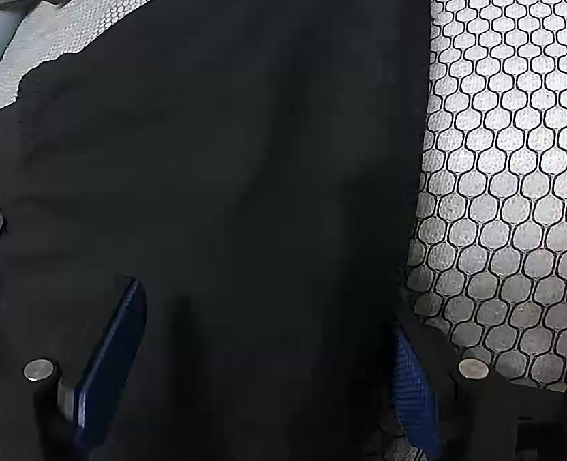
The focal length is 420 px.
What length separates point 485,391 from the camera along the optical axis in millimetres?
76

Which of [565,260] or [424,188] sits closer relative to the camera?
[565,260]

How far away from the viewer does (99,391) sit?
0.272ft

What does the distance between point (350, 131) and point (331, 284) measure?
0.182 feet

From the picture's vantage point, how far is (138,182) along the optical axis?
0.185m

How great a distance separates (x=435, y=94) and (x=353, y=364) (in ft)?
0.327

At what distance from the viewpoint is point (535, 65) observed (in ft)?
0.407

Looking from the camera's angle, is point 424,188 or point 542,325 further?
point 424,188

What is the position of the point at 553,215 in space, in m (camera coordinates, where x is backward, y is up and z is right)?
(-0.109, 0.002, 0.081)

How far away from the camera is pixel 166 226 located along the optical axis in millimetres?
168

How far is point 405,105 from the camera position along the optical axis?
0.148 m

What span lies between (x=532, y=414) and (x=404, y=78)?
0.125m

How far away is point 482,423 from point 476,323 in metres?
0.052

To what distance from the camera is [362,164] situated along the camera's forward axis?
0.478 feet

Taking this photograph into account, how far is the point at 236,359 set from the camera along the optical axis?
5.31 inches

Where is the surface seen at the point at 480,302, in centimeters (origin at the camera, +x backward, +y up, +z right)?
(-11.6, -2.2, 5.9)

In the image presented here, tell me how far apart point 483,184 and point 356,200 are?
0.043 meters

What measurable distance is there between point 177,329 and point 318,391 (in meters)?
0.055

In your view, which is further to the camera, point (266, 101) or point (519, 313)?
point (266, 101)

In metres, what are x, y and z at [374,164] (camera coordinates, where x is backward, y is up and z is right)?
(-0.145, 0.022, 0.032)

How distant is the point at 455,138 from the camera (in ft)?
0.448
